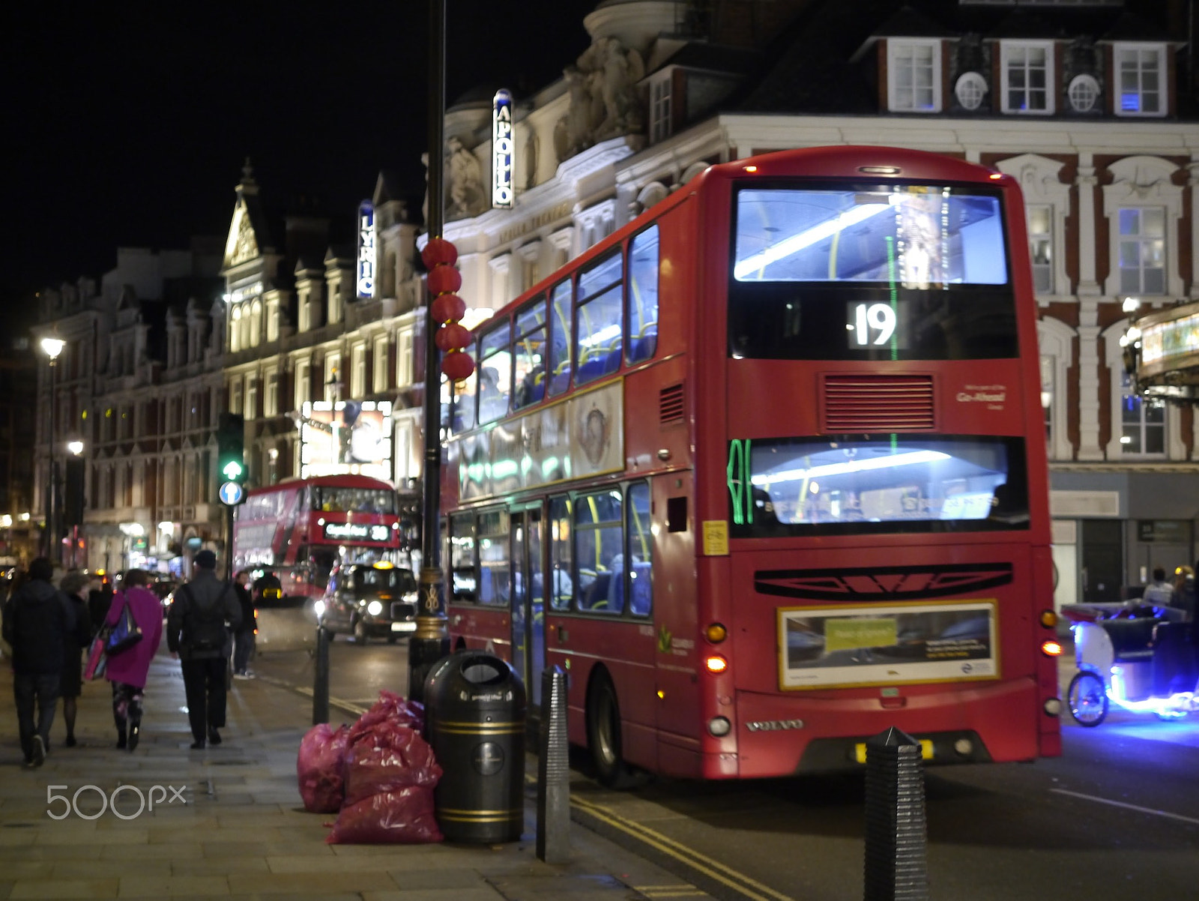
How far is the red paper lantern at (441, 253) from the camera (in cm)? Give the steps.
Endpoints: (421, 256), (456, 248)
Real size ~ 29.0 cm
Size in the image = sqrt((456 - 421)**2 + (256 - 248)**2) = 36 px
Focal length ~ 1590 px
Distance from the camera = focal length * real size / size in the image = 1590 * 29.0 / 36 = 1280.8 cm
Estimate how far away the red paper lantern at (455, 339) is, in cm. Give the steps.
Endpoints: (435, 337), (471, 337)
Real size ~ 29.6 cm
Size in the image = 471 - 435 = 36 px
Distance from the camera = focal length * real size / size in the image = 1590 * 29.6 / 36 = 1307.3 cm
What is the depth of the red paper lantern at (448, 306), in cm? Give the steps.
Endpoints: (431, 307), (466, 307)
Real size ~ 29.3 cm
Size in the image = 466 - 431 = 35 px
Distance from the camera = focal length * real size / size in the image = 1590 * 29.3 / 35 = 1331.1 cm
